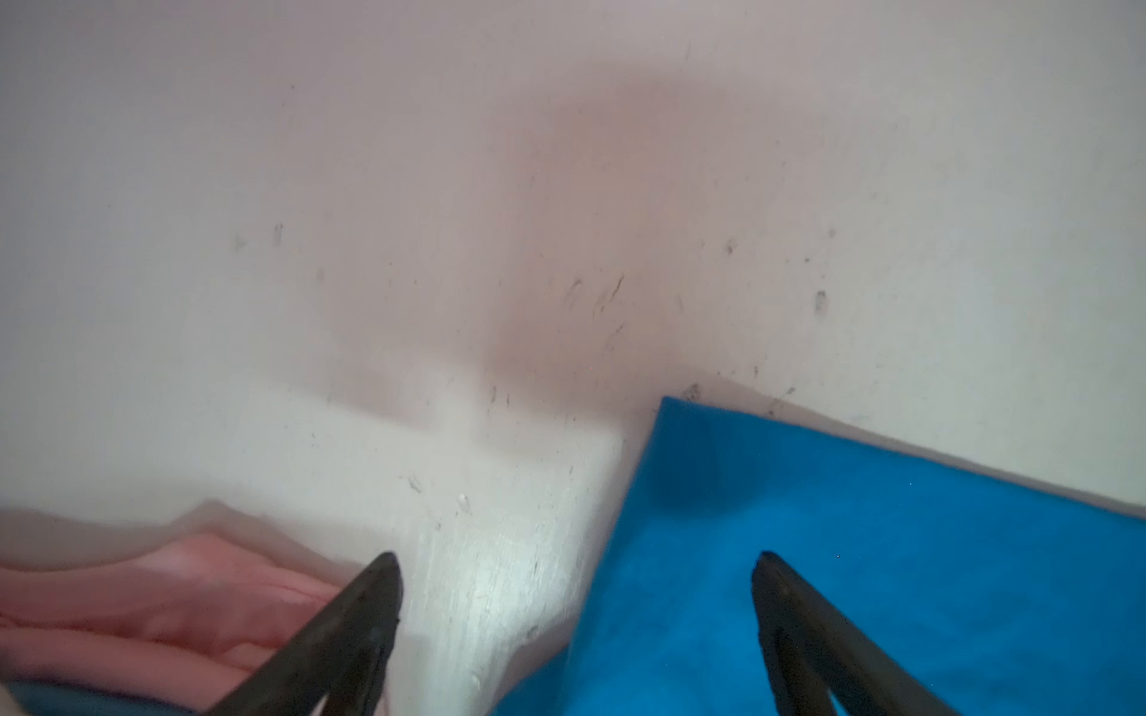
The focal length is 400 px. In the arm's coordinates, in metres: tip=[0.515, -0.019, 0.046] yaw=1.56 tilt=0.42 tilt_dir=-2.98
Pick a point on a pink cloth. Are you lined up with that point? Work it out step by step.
Pink cloth: at (165, 625)
Going straight down, the gripper lands at: (580, 520)
Gap right in the image ≈ -0.142 m
Gap up in the image ≈ -0.038 m
Image right, in the arm's axes = (cos(yaw), sin(yaw)) = (cos(1.56), sin(1.56)) = (0.011, 1.000)
Image up, in the arm's axes = (-sin(yaw), cos(yaw)) = (-1.000, 0.011)
Move = gap right · image right + gap up · image up = -0.142 · (0.011, 1.000) + (-0.038) · (-1.000, 0.011) = (0.036, -0.142) m
Target = tip + move = (0.515, -0.019) + (0.036, -0.142) = (0.551, -0.161) m
Length of the move = √(0.036² + (-0.142)²) = 0.146 m
Lined up (within 0.02 m)? 0.146 ≥ 0.02, so no
